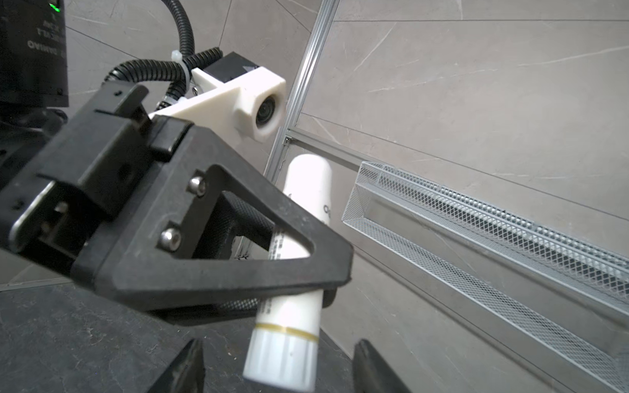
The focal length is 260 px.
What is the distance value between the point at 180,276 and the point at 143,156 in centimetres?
4.3

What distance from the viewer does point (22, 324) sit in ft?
1.127

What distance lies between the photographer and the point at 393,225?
2.087 ft

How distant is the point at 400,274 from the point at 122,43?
73.1 centimetres

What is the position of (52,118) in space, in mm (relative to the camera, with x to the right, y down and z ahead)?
(-145, -41, 125)

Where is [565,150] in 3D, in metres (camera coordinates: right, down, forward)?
(0.410, -0.069, 0.491)

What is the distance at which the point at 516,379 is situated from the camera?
0.495 m

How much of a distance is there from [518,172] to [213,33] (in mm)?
675

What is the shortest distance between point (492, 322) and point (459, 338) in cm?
6.6

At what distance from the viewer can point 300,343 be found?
86 mm

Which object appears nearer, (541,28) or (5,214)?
(5,214)

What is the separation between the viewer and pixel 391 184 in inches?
24.24

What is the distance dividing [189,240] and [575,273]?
0.573 m

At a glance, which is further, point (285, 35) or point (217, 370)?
point (285, 35)

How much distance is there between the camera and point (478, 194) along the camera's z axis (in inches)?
21.77

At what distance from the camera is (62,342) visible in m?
0.351

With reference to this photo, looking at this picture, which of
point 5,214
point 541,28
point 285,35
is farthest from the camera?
point 285,35

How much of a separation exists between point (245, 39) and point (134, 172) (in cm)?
66.9

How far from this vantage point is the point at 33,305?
14.86 inches

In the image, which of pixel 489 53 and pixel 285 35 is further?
pixel 285 35

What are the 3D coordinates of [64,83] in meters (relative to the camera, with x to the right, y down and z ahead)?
(-0.131, -0.055, 0.119)

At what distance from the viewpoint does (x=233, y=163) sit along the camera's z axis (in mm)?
100

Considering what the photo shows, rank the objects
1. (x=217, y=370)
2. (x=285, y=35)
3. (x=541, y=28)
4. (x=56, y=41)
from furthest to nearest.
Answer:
(x=285, y=35), (x=541, y=28), (x=217, y=370), (x=56, y=41)
